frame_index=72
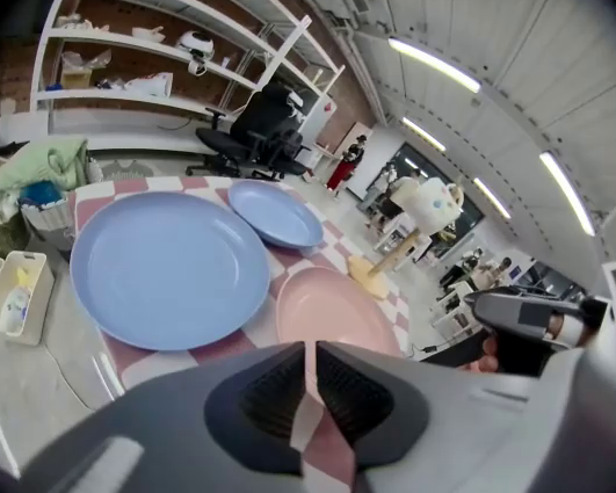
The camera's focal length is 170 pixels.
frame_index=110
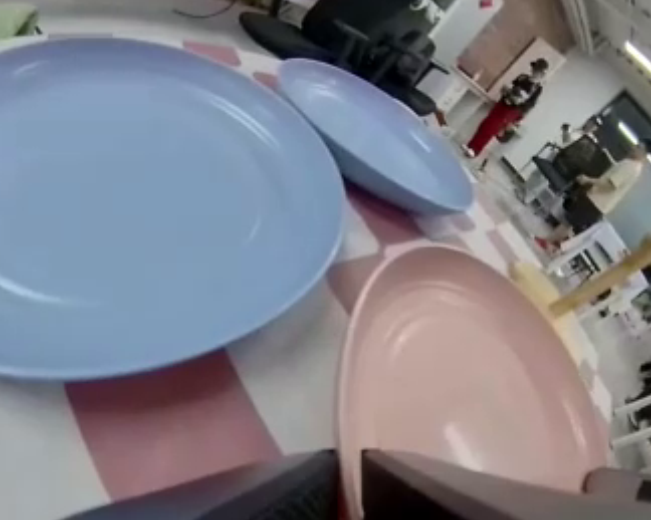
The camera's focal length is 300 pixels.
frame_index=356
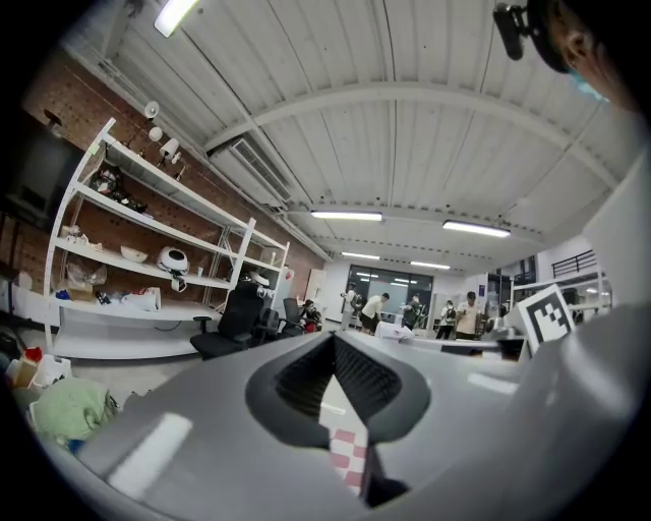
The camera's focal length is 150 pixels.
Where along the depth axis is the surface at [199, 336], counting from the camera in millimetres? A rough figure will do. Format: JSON {"answer_mm": 1220}
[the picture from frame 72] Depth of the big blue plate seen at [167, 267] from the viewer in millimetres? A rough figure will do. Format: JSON {"answer_mm": 184}
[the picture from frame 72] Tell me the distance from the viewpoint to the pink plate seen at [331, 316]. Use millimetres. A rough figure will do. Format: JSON {"answer_mm": 287}
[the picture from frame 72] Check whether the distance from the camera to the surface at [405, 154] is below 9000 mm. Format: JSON {"answer": true}
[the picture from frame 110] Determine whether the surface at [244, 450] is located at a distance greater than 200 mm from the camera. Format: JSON {"answer": false}
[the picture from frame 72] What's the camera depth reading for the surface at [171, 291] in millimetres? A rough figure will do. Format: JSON {"answer_mm": 167}
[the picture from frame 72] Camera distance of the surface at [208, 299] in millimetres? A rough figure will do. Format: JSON {"answer_mm": 188}
